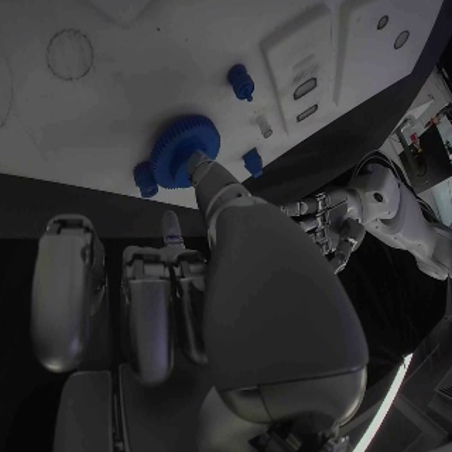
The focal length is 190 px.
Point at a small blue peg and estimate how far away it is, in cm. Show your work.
Position in the image: (243, 81)
Endpoints: (233, 65), (250, 101)
Size in the image = sqrt((250 - 233)^2 + (101 - 65)^2) = 40 px
Actual size: about 2.3 cm
Distance = focal length * actual size / size in the image = 190 * 2.3 / 40 = 10.9 cm
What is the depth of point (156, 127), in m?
0.128
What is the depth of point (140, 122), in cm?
11.7
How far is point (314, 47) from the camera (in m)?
0.101
